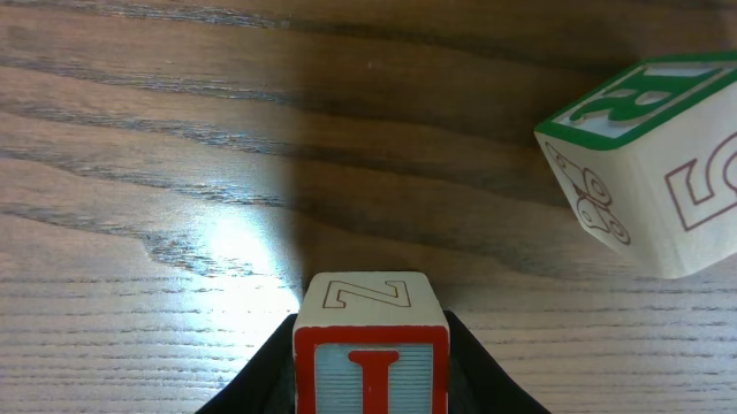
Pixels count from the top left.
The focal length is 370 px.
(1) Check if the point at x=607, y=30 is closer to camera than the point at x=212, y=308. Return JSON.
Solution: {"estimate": true}
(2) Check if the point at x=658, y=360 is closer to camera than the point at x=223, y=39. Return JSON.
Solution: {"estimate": false}
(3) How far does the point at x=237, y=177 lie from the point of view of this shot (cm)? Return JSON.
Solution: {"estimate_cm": 9.0}
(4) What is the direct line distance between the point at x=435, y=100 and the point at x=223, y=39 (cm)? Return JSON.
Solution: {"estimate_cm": 4.8}
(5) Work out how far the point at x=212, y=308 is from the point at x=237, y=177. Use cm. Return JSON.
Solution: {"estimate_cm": 3.9}
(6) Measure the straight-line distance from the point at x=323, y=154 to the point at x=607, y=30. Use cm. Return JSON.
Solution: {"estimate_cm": 6.9}
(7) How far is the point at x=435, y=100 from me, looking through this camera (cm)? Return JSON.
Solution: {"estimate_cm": 8.6}
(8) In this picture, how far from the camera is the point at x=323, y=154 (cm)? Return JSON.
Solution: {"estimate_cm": 8.9}
